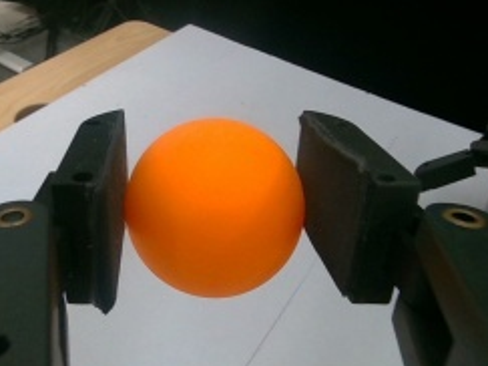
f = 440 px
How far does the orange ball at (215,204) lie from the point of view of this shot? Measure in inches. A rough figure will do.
About 4 in.
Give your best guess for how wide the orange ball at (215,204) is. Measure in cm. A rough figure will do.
About 4 cm.
